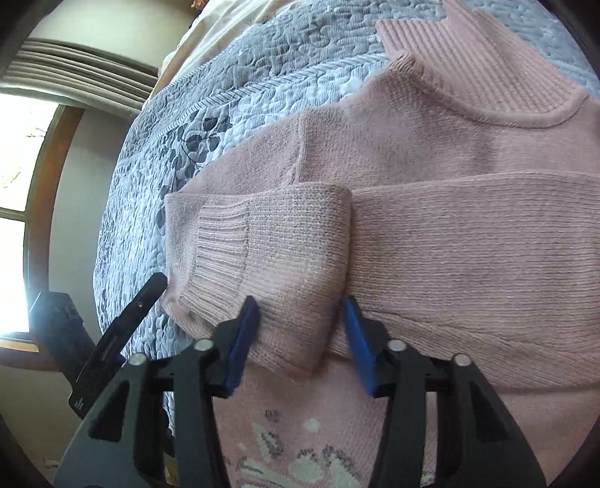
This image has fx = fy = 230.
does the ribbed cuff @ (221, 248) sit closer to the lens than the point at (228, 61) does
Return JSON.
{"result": true}
